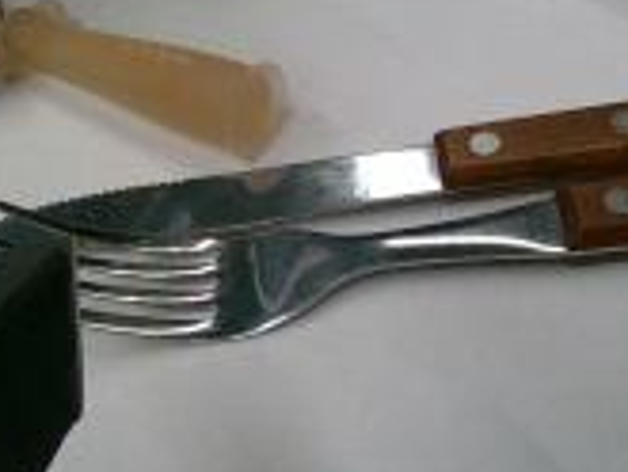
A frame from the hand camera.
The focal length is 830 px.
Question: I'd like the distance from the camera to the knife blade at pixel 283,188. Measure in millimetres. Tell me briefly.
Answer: 169 mm.

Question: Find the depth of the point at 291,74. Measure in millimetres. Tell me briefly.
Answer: It's roughly 195 mm from the lens.

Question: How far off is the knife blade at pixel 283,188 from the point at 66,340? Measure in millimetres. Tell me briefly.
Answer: My estimate is 85 mm.

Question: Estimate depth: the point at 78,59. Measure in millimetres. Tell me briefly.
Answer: Roughly 193 mm.

